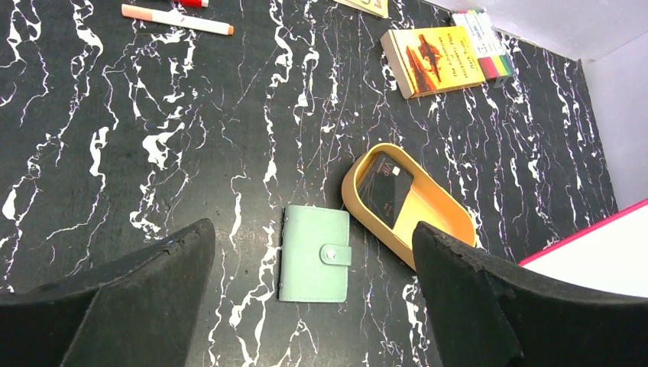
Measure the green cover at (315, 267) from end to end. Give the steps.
Actual size ≈ 10.2 cm
Edge pixels: (313, 301), (319, 208)
Apparent size = √((319 − 313)² + (301 − 208)²) = 93 px
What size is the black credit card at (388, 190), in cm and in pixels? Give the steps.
Actual size ≈ 6.2 cm
Edge pixels: (364, 174), (404, 201)
Apparent size = √((404 − 364)² + (201 − 174)²) = 48 px
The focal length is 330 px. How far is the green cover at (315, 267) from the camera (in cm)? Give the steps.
Depth = focal length × actual size ÷ apparent size = 330 × 10.2 ÷ 93 = 36.2 cm
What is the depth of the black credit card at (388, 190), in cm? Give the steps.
Depth = focal length × actual size ÷ apparent size = 330 × 6.2 ÷ 48 = 42.6 cm
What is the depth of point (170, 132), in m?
0.359
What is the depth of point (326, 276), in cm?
36.7
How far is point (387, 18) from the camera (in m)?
0.539
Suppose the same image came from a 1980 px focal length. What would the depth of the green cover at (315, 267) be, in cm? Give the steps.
Depth = focal length × actual size ÷ apparent size = 1980 × 10.2 ÷ 93 = 217.2 cm
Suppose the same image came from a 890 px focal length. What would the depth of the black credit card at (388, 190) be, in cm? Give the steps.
Depth = focal length × actual size ÷ apparent size = 890 × 6.2 ÷ 48 = 115.0 cm
